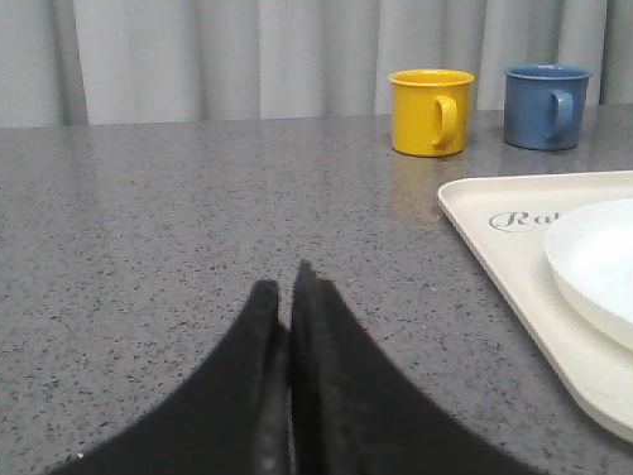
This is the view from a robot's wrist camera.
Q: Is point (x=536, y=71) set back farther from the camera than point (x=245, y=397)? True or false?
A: true
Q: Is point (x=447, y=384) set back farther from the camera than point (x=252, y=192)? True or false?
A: false
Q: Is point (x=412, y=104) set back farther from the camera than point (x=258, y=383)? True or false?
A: true
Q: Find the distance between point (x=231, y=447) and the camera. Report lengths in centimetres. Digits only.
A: 6.6
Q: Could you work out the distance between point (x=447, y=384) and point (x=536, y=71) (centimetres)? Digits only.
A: 42.6
